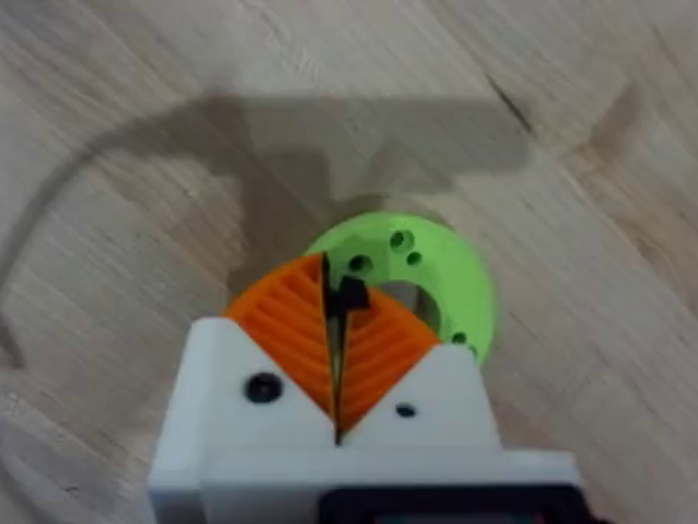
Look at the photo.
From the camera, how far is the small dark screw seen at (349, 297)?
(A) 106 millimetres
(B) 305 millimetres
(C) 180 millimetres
C
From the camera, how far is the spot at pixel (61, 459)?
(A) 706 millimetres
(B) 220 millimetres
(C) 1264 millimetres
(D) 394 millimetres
B
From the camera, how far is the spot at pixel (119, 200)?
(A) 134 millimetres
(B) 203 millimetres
B
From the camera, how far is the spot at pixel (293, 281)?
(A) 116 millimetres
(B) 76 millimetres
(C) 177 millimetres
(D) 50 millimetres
C
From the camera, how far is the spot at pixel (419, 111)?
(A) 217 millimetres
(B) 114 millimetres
A
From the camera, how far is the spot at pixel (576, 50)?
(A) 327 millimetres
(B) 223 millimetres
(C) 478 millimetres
B
